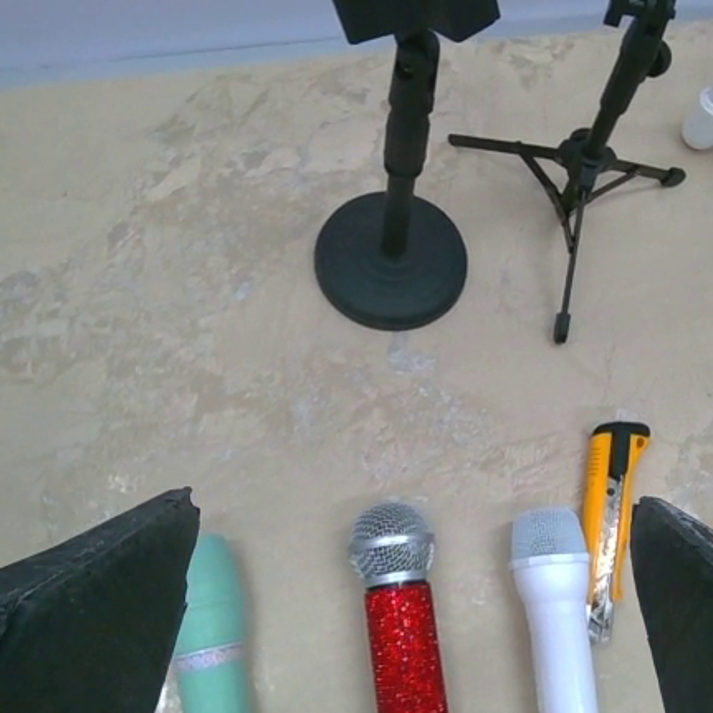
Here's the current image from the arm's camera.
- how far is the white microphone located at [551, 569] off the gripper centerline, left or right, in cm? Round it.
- Estimate: 6cm to the right.
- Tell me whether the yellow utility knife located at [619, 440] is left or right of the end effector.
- I'm going with right.
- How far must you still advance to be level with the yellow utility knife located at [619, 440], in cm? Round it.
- Around 21cm to go.
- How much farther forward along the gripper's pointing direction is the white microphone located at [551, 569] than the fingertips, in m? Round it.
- 0.11m.
